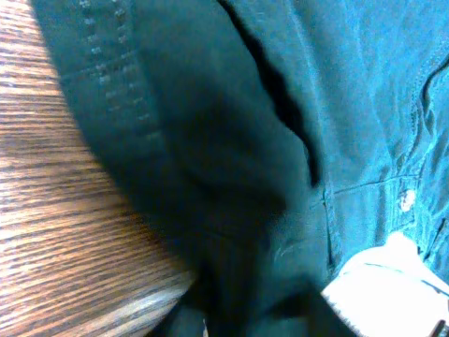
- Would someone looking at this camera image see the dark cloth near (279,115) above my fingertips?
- Yes.
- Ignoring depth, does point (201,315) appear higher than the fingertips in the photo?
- No.
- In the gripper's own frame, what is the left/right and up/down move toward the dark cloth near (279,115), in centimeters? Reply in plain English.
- Aligning the claw with the dark cloth near (279,115) in the end effector's frame takes 1.0 cm to the right and 3.8 cm up.
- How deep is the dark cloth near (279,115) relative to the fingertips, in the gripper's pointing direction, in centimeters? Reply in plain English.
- Along the tool axis, the dark cloth near (279,115) sits beyond the tool tip by 4.7 cm.
